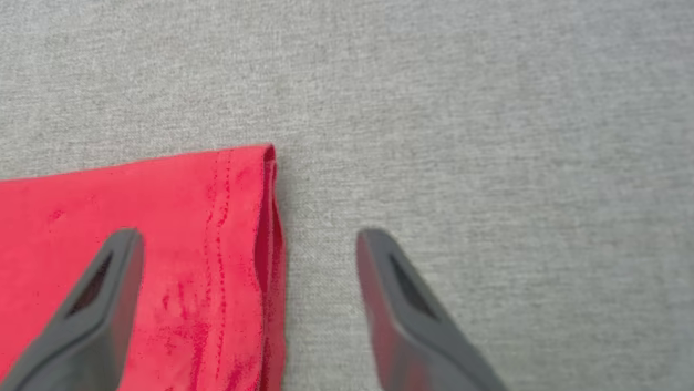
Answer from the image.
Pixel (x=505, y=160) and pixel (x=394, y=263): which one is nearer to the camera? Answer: Pixel (x=394, y=263)
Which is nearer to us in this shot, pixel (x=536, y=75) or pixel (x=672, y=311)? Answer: Pixel (x=672, y=311)
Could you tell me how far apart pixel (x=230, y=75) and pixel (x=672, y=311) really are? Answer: About 16.3 centimeters
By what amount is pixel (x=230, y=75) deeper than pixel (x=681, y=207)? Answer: About 2.9 centimeters
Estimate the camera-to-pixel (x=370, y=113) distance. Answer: About 19.8 centimeters
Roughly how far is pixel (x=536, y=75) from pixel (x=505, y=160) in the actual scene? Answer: About 3.4 centimeters
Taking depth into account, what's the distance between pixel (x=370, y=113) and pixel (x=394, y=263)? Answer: About 10.9 centimeters
